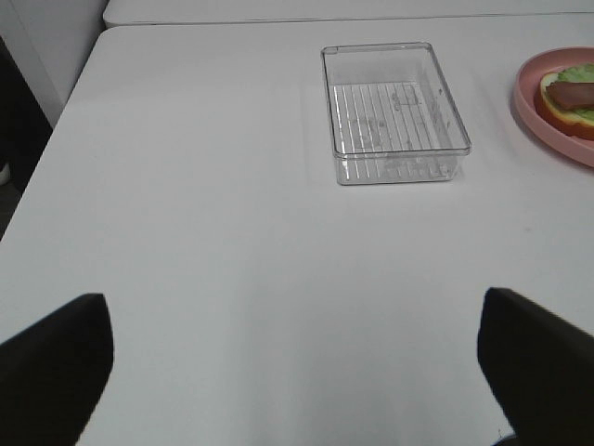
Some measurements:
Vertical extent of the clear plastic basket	0.04 m.
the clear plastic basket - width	0.14 m.
